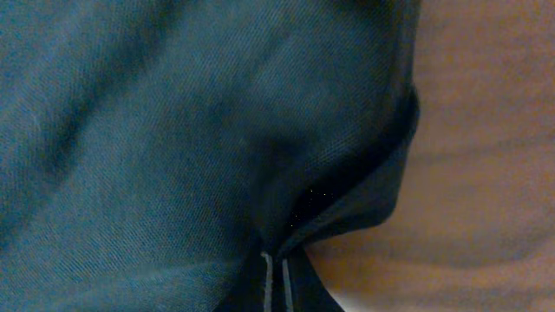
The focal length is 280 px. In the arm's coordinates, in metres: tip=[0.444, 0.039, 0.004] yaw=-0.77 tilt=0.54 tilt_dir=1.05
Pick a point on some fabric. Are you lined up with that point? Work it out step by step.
Fabric: pixel (209, 118)
Going straight down, the gripper lands at: (279, 248)
Offset right in the picture ~ -0.029 m
Offset up in the picture ~ 0.051 m
Picture right, in the arm's axes = (cos(yaw), sin(yaw)) = (cos(-0.77), sin(-0.77)) = (0.718, -0.696)
Picture up, in the arm's axes = (-sin(yaw), cos(yaw)) = (0.696, 0.718)
Move = offset right * picture right + offset up * picture up = -0.029 * (0.718, -0.696) + 0.051 * (0.696, 0.718) = (0.015, 0.057) m
New position = tip + move = (0.444, 0.039) + (0.015, 0.057) = (0.459, 0.096) m
Distance to move = sqrt(0.015**2 + 0.057**2) = 0.059 m
Lined up (within 0.02 m)? 0.059 >= 0.02, so no
